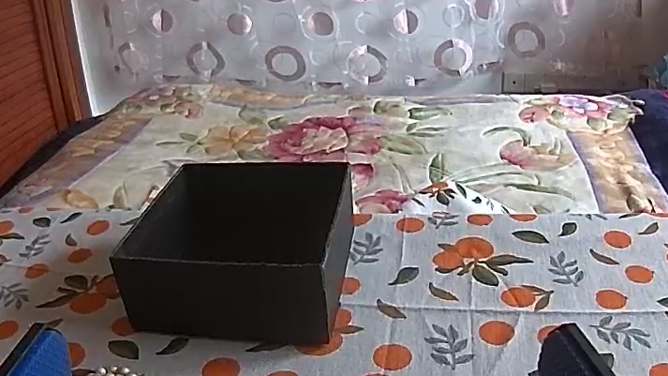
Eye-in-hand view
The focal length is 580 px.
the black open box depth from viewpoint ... 421 mm
